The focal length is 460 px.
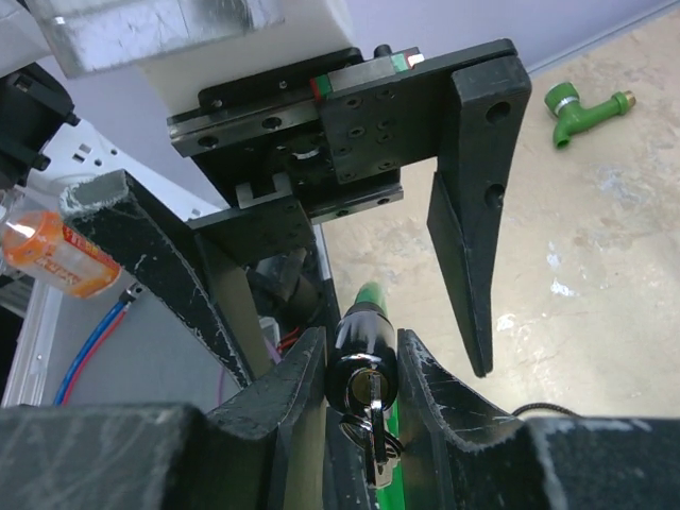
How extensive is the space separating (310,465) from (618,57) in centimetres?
70.8

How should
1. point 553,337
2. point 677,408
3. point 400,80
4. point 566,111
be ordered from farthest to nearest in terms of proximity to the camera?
point 566,111
point 553,337
point 677,408
point 400,80

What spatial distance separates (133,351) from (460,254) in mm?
654

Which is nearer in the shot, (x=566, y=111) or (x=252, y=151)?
(x=252, y=151)

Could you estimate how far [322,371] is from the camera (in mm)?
119

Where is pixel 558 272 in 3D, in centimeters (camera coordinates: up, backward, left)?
(-1.9, -48.7, -23.8)

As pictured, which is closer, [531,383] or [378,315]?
[378,315]

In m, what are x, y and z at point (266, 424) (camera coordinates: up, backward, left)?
(-0.026, -0.071, 0.011)

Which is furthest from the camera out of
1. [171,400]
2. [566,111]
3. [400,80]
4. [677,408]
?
[171,400]

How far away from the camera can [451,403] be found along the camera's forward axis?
8.3cm

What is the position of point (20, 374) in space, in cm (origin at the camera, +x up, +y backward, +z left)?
(-19.7, -78.5, 52.5)

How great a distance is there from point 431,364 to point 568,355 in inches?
15.65

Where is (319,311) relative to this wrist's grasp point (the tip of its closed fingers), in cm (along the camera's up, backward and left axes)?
(-4.4, -43.8, 3.3)

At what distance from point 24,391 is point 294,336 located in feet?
1.621

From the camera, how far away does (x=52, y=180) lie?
397 mm

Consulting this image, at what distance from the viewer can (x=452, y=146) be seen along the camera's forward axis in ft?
0.475

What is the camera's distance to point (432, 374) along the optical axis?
0.099 meters

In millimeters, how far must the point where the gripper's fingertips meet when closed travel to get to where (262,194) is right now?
71

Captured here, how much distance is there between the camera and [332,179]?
193 millimetres

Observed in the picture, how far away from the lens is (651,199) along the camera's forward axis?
1.579 ft

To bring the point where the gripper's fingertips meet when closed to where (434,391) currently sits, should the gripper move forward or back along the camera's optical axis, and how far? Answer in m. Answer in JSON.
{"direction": "back", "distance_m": 0.058}

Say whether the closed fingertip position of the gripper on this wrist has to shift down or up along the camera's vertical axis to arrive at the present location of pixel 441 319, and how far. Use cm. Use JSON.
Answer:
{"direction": "down", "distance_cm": 4.5}

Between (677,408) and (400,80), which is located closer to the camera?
(400,80)

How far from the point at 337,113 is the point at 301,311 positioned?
0.445 m

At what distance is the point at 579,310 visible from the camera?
0.456 m

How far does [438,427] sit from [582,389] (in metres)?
0.422

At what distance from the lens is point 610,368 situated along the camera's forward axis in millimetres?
417
